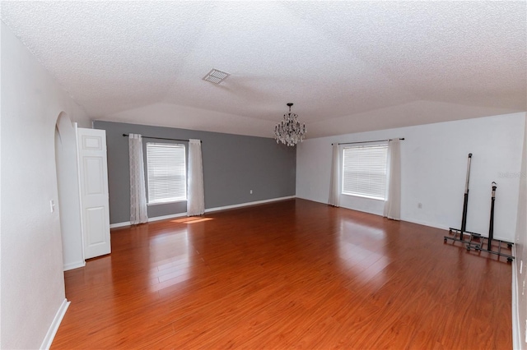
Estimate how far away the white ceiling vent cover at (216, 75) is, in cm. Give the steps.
Edges: (202, 79), (229, 74)
Actual span ≈ 36.0 cm
Apparent span = √((229 − 202)² + (79 − 74)²) = 27 px
Focal length ≈ 200 px
Distance = focal length × actual span ÷ apparent span = 200 × 36.0 ÷ 27 = 266.7 cm
